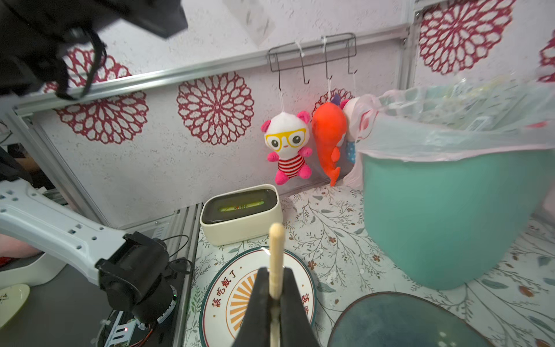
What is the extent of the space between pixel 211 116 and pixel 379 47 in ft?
1.733

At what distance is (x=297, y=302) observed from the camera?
0.236ft

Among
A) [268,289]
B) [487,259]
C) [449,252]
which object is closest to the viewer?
[268,289]

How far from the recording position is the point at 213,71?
0.484 meters

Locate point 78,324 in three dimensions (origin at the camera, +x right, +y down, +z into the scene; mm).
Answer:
(-379, 278, 372)

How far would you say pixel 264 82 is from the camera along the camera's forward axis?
543mm

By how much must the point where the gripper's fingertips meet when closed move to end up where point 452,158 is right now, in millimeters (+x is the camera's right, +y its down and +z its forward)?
(183, -62, 105)

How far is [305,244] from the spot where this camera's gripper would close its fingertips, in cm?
36.7

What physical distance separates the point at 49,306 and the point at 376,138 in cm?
71.9

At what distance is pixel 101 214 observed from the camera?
590 millimetres

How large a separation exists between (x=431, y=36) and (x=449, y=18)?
5.1cm

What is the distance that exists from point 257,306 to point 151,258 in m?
0.323

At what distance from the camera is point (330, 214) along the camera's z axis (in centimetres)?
50.3

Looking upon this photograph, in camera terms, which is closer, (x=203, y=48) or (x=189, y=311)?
(x=189, y=311)

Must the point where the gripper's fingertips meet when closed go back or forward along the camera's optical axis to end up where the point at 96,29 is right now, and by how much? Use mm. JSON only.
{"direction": "forward", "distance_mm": 55}

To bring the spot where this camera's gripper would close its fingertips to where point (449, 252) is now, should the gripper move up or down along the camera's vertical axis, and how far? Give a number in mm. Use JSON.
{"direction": "down", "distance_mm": 57}

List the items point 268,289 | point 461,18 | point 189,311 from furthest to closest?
1. point 461,18
2. point 189,311
3. point 268,289

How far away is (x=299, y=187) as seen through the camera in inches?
24.61

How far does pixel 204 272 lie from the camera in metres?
0.423

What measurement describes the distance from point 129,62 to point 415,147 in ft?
1.969

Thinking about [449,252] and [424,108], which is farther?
[424,108]

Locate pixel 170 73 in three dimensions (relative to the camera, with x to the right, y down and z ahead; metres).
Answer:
(-0.251, -0.216, 0.464)

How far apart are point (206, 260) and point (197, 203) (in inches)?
9.62

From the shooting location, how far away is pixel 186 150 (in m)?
0.575

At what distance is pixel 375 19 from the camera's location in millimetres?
548

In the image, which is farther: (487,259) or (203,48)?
(203,48)

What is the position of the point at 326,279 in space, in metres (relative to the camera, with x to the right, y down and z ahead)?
(0.097, 0.191, 0.363)
